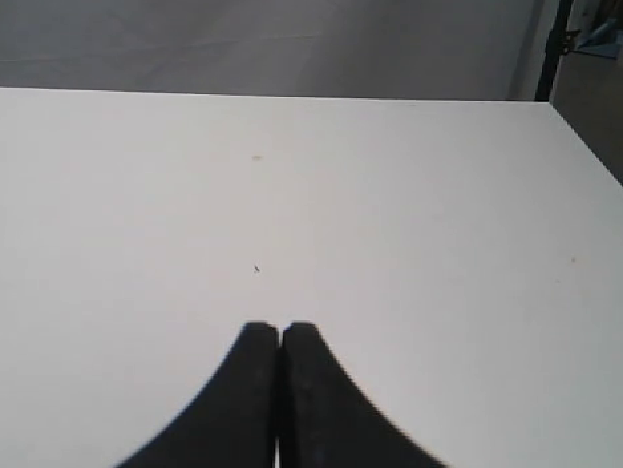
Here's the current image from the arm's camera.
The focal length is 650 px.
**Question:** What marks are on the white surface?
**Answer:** A few small specks

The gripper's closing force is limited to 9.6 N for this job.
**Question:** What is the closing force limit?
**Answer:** The closing force limit is 9.6 N.

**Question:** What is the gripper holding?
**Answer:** Nothing

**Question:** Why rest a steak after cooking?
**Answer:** Resting lets the juices settle so the meat stays moist when cut.

**Question:** distance between the spot at (19, 49) and the spot at (599, 209), in centimetres?
**Answer:** 96.0 centimetres

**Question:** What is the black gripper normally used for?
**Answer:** Grasping and moving objects

